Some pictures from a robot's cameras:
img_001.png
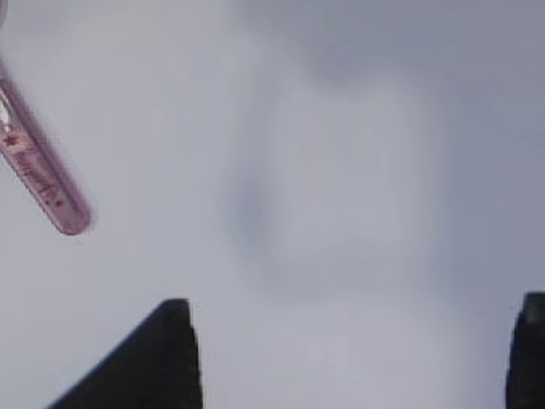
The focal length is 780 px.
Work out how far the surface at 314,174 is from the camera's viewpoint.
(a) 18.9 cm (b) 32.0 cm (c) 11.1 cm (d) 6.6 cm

(b) 32.0 cm

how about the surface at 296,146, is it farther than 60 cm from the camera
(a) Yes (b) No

(b) No

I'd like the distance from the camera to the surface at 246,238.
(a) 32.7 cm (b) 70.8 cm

(a) 32.7 cm

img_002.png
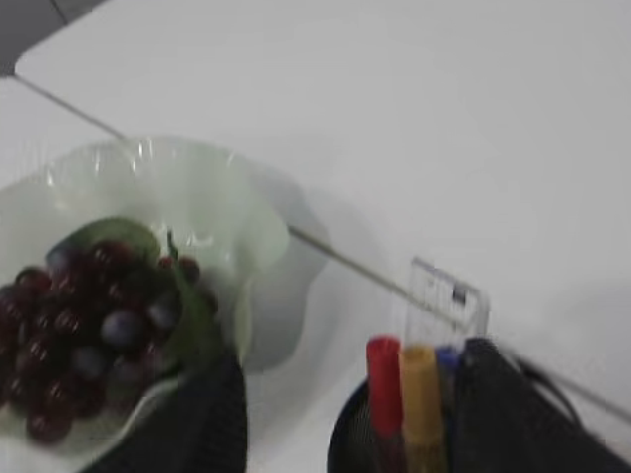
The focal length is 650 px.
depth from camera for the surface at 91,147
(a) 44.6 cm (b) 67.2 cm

(a) 44.6 cm

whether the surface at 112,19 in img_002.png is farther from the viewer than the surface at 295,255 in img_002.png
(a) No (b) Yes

(b) Yes

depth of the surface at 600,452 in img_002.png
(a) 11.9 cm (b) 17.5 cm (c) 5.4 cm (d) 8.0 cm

(d) 8.0 cm

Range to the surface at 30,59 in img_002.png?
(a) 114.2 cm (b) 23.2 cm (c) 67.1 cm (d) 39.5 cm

(c) 67.1 cm

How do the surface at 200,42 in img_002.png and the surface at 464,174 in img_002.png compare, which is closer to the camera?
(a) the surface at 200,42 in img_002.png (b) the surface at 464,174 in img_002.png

(b) the surface at 464,174 in img_002.png

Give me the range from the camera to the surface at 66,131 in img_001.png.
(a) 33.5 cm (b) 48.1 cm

(a) 33.5 cm

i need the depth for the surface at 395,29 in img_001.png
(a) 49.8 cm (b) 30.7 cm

(b) 30.7 cm

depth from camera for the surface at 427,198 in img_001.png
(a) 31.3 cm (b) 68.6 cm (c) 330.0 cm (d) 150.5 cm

(a) 31.3 cm

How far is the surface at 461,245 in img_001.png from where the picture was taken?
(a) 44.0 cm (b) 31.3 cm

(b) 31.3 cm

